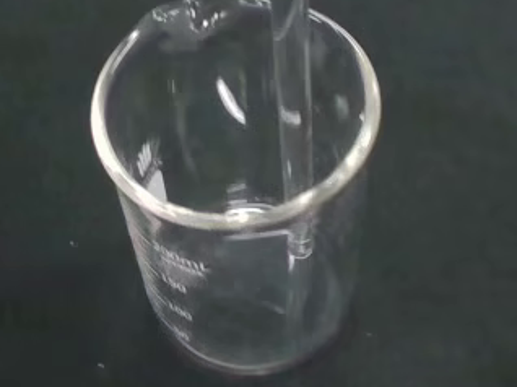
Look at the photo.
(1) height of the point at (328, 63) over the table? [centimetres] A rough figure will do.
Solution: 9
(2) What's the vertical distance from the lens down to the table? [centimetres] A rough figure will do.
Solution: 28
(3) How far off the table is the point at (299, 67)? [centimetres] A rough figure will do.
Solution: 8
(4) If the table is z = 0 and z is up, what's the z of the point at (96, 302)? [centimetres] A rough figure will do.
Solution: 0
